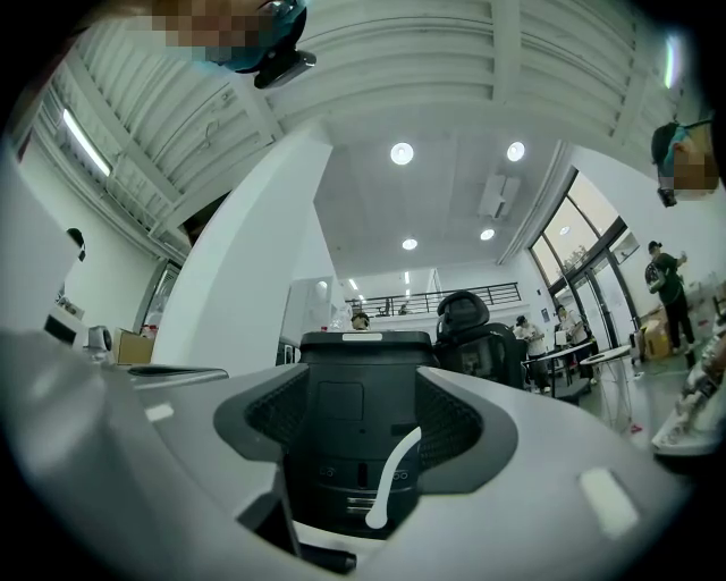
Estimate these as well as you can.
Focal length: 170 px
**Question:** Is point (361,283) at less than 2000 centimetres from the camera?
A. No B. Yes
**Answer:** B

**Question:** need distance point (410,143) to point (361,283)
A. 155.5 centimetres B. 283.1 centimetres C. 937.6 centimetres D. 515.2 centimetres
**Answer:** D

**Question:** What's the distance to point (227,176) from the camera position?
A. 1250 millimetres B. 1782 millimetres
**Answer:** A

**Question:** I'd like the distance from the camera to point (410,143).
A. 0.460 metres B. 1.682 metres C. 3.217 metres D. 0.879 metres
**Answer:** C

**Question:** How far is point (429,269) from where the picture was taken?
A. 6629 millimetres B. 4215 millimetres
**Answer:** A

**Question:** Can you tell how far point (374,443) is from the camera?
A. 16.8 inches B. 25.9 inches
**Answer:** A

